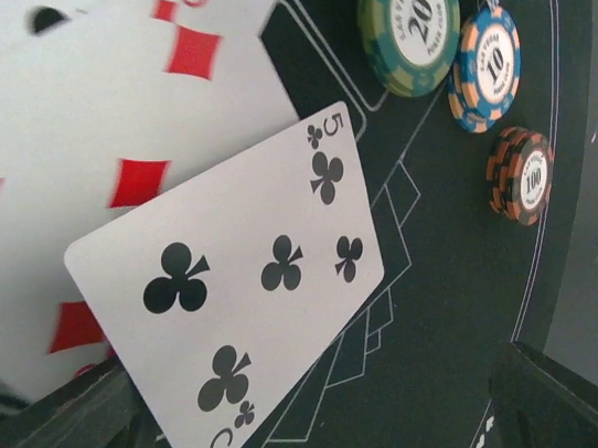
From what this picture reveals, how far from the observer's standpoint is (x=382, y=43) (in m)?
0.110

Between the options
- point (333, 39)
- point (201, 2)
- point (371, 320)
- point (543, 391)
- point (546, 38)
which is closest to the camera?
point (543, 391)

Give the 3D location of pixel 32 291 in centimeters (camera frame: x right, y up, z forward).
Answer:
(-5.0, -1.3, 8.2)

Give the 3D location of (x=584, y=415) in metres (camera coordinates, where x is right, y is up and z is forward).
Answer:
(0.041, -0.028, 0.061)

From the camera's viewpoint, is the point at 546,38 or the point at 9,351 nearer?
the point at 9,351

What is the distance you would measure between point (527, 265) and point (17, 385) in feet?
0.739

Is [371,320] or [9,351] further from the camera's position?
[371,320]

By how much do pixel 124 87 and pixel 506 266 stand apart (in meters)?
0.190

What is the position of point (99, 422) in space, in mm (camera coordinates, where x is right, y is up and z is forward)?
(-32, -32, 71)

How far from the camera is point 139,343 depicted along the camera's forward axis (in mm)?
82

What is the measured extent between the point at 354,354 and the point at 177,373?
72 mm

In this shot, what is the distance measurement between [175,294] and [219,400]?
0.093 feet

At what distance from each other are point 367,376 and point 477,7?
14.0 cm

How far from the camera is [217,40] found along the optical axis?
9.6 cm

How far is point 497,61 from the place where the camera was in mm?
154

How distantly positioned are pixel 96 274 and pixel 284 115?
0.194 feet

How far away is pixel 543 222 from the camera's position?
22.9cm

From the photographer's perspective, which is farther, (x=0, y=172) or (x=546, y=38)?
(x=546, y=38)

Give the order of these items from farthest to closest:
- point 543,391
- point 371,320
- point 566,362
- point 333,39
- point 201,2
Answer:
point 566,362 → point 371,320 → point 333,39 → point 201,2 → point 543,391

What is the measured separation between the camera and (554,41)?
0.204 metres

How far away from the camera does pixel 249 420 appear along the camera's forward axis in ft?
0.345

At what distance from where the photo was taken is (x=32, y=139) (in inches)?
3.05

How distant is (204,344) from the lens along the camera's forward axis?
93 millimetres
